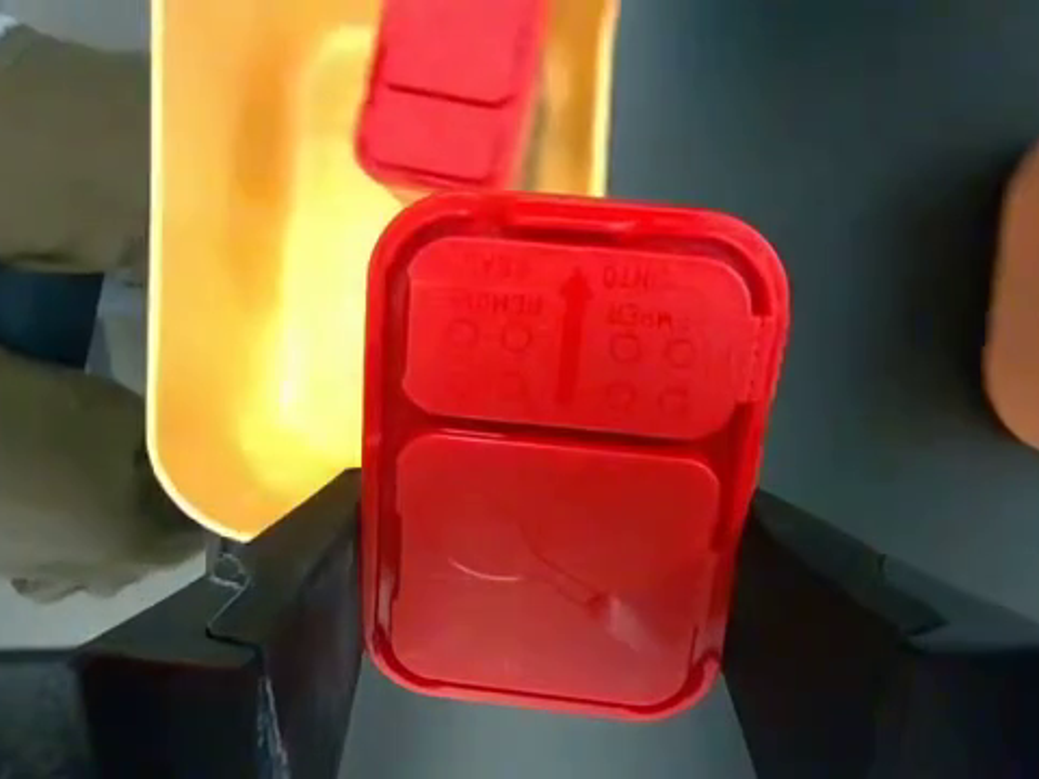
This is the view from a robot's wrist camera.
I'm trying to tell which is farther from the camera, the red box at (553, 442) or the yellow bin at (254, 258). yellow bin
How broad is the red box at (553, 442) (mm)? 47
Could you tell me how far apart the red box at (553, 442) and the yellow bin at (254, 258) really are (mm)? 217
